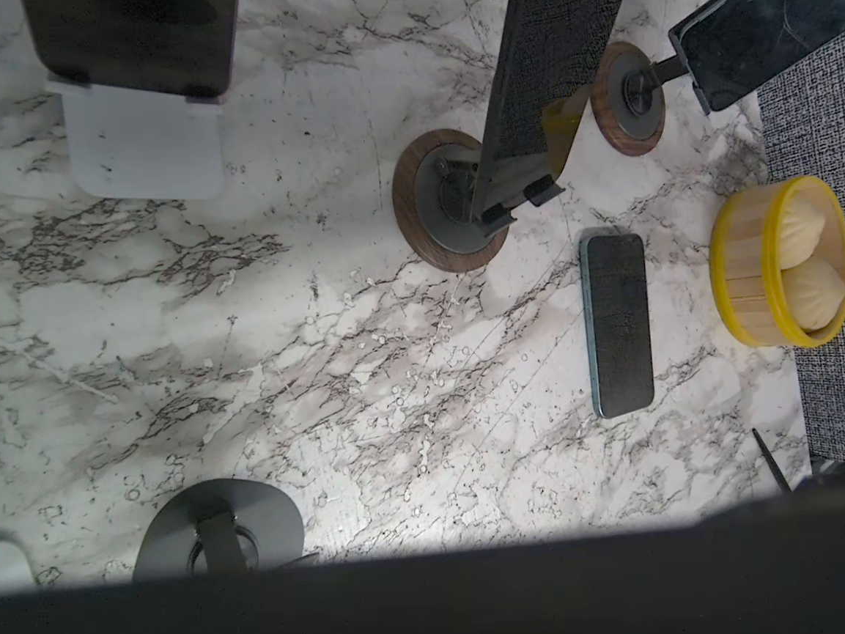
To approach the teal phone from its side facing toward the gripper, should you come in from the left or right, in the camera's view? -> left
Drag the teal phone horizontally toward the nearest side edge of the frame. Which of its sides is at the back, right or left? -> left
